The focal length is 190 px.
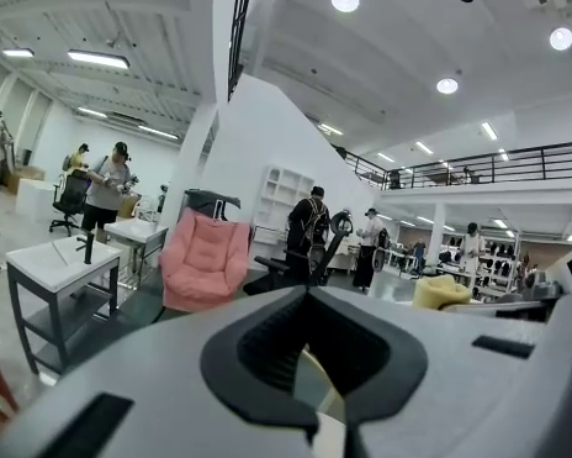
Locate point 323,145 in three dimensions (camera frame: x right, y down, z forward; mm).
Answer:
(848, -1917, 3872)

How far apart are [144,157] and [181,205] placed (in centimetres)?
348.1

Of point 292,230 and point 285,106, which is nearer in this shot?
point 292,230

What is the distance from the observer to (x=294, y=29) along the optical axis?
3.473 meters

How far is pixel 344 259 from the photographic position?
4234 millimetres

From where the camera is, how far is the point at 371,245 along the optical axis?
330.6 centimetres

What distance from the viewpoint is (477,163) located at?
136.06 inches

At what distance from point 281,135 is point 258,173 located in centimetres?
97.1

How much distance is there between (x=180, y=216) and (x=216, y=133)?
2.081 meters

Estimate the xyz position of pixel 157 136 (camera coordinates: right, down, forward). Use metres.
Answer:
(-3.668, -2.404, 4.244)

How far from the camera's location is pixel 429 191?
14.942 ft

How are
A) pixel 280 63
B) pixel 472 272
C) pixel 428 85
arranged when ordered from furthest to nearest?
pixel 280 63, pixel 428 85, pixel 472 272

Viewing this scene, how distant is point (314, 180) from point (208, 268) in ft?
9.829

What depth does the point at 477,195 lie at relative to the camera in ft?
10.477

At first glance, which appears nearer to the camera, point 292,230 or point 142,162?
point 292,230

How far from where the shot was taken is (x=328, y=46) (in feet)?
12.571

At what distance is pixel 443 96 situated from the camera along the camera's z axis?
3763mm

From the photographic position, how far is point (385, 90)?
4785 millimetres

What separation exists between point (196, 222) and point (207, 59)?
1.655m

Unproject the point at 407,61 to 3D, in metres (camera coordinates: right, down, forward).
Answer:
(3.480, -4.776, 3.292)

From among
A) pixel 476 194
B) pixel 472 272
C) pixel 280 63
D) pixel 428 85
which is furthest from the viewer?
pixel 280 63

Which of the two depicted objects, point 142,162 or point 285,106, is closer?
point 285,106

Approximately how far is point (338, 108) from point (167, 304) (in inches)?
324.06
